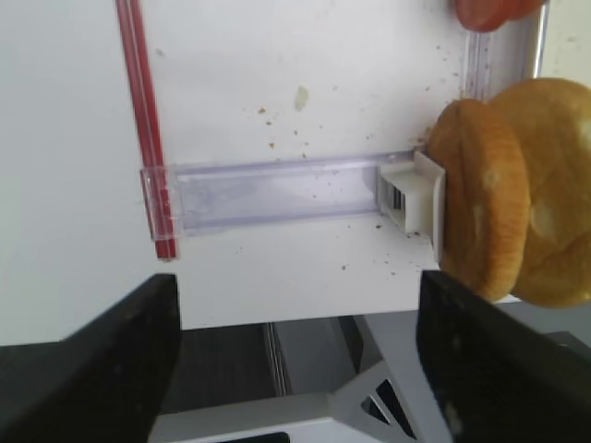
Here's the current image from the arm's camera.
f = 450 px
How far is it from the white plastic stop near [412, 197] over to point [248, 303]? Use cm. ~11.8 cm
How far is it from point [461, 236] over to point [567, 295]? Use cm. ~4.7 cm
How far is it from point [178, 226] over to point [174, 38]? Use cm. ~9.5 cm
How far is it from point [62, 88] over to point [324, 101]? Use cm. ~12.6 cm
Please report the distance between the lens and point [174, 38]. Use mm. Approximately 213 mm.
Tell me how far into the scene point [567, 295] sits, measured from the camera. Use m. 0.181 m from the camera.
